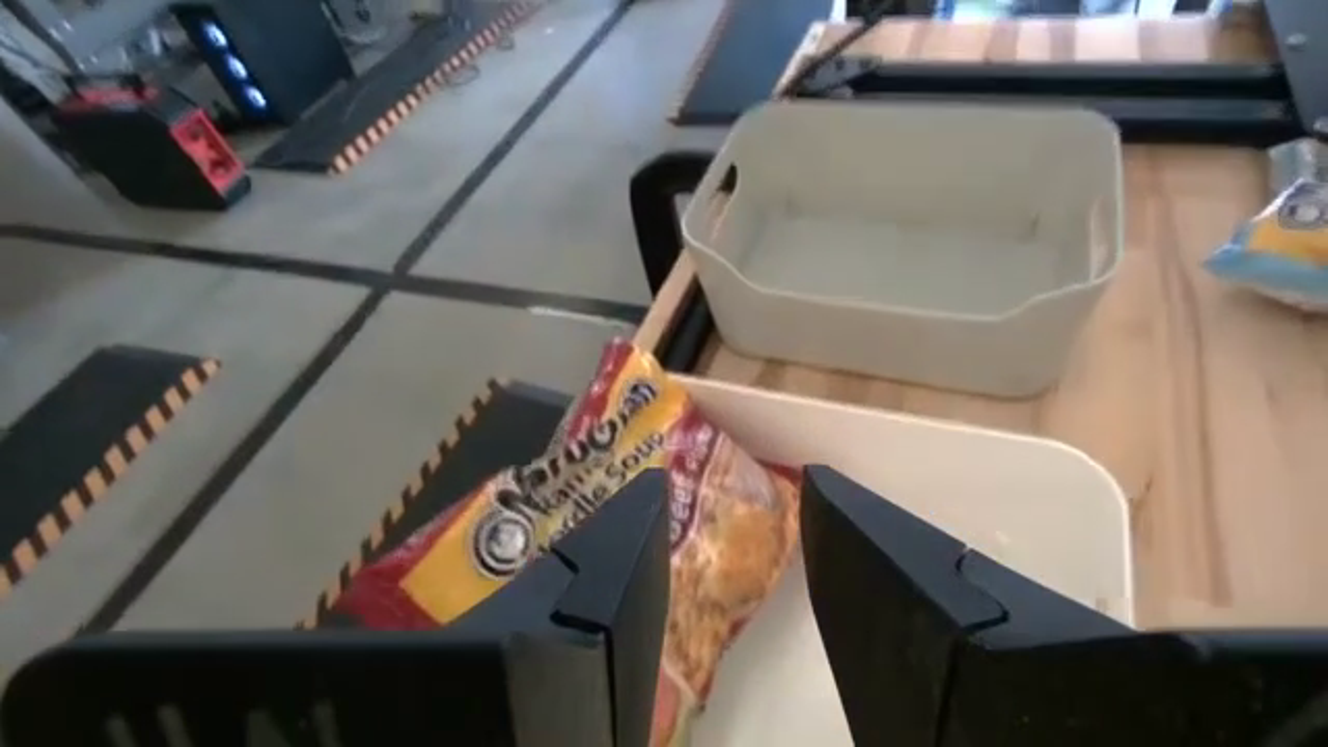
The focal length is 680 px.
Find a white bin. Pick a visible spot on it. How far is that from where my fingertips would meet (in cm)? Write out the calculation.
Where the fingertips would meet: at (732, 499), depth ≈ 11.0 cm
White bin: at (905, 250), depth ≈ 39.1 cm
Ahead = object depth − fingertip depth = 39.1 − 11.0 = 28.1 cm
Right of the fingertips ≈ 12.7 cm
Down from the fingertips ≈ -9.6 cm
Distance = √(ahead² + right² + down²) = √(28.1² + 12.7² + (-9.6)²) = 32.3 cm
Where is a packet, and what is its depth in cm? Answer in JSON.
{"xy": [633, 428], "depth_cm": 24.3}
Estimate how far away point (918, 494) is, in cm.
26.6
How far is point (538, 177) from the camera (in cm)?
208.2
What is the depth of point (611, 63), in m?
2.559
